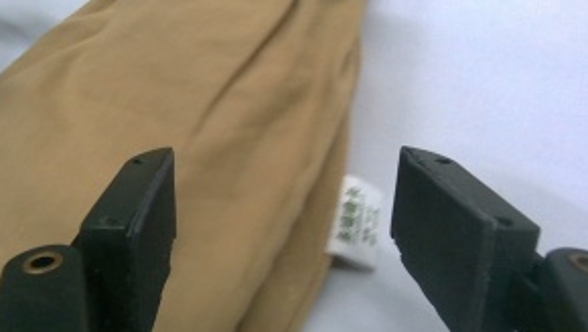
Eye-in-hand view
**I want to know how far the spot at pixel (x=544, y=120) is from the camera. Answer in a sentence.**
The picture puts the spot at pixel (x=544, y=120) at a depth of 0.156 m.

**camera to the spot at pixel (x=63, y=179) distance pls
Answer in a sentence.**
From the viewpoint of this photo, the spot at pixel (x=63, y=179) is 0.141 m away.

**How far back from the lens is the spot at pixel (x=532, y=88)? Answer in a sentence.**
The depth of the spot at pixel (x=532, y=88) is 0.163 m.

